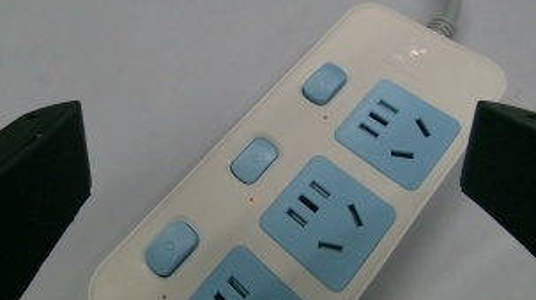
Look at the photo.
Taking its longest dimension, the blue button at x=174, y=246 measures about 0.7 in.
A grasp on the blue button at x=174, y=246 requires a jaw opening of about 0.4 in.
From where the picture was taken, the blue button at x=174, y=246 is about 5.1 in away.
